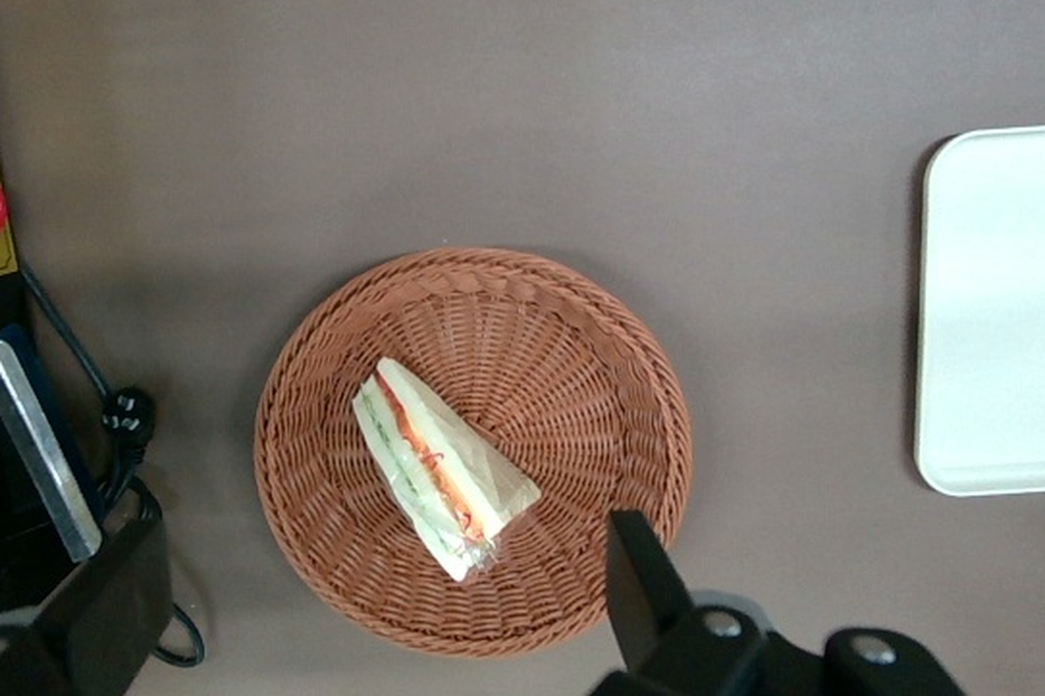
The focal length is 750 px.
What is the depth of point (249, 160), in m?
0.525
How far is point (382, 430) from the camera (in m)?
0.497
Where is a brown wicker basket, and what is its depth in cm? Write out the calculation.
Location: (550, 369)
Edge pixels: (334, 605), (605, 294)
Size in pixels = √((605 − 334)² + (605 − 294)²) = 413 px
Real size ≈ 29.2 cm
Distance from the camera = focal length × real size / size in pixels = 750 × 29.2 / 413 = 53.0 cm
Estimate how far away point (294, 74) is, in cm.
51.4
